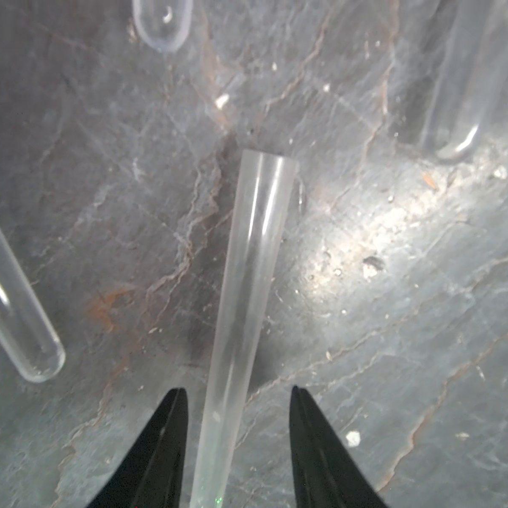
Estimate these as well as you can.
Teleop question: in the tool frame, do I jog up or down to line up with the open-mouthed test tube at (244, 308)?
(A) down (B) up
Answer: (B) up
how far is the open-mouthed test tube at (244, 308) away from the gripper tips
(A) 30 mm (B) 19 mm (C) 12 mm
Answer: (A) 30 mm
